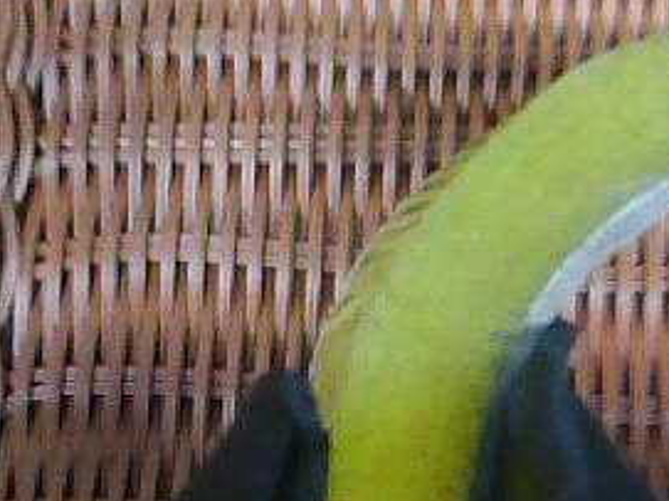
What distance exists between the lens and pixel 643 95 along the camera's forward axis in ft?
0.39

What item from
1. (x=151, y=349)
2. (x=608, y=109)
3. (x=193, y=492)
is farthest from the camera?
(x=151, y=349)

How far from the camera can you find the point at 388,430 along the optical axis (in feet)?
0.38

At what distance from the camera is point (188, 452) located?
218 millimetres

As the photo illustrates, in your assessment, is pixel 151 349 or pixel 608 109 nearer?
pixel 608 109

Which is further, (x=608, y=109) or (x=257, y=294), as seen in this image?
(x=257, y=294)

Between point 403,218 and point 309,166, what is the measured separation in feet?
0.32

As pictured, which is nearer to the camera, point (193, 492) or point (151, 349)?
point (193, 492)

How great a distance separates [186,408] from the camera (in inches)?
8.77

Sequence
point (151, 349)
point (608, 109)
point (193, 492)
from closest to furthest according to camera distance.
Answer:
point (193, 492) < point (608, 109) < point (151, 349)

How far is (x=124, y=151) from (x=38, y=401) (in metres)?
0.05

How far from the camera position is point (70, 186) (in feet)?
0.76

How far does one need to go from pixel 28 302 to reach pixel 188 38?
5.8cm

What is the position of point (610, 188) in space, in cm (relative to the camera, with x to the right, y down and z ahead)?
(2.7, -0.6, 11.7)

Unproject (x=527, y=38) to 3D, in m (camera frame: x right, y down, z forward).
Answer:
(0.038, -0.042, 0.236)

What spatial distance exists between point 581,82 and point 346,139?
0.12 meters

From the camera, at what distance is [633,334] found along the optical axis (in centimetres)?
22.6

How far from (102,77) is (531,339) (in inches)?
5.45

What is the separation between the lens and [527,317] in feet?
0.38

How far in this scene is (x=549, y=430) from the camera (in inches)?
3.96

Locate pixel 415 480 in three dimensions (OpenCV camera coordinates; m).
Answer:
(0.008, 0.022, 0.116)

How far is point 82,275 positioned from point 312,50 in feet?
0.20

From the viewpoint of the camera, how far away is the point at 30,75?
230mm
